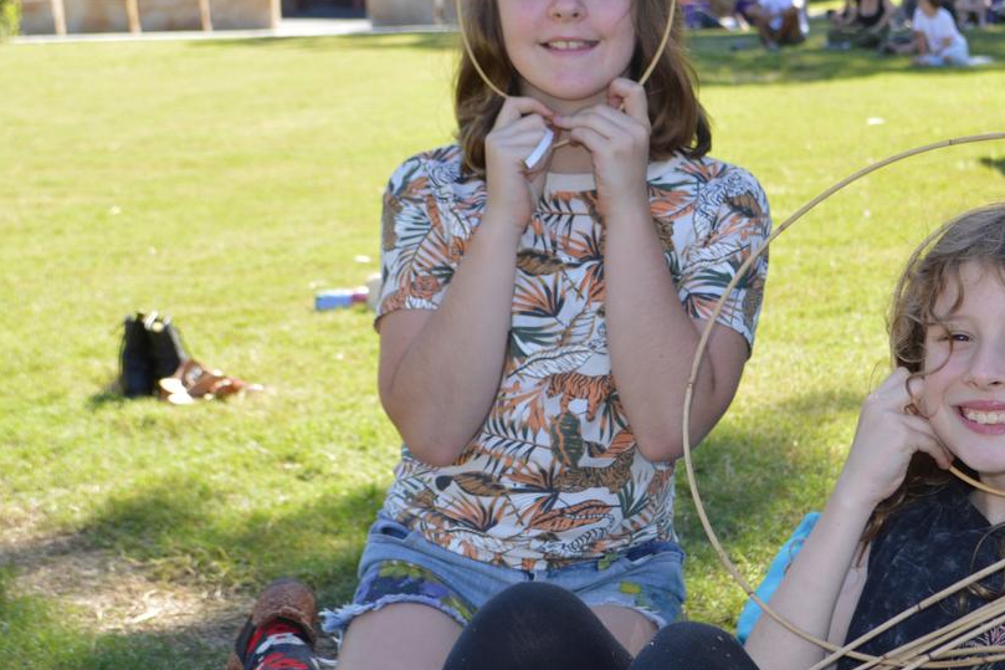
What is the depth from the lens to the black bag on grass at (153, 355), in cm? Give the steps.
Edge pixels: (153, 313), (153, 396)
Actual size parallel to the image plane ≈ 28.9 cm
Size in the image = 396 - 313 = 83 px
Focal length ≈ 1540 px
Depth = focal length · actual size / size in the image = 1540 · 28.9 / 83 = 536.2 cm
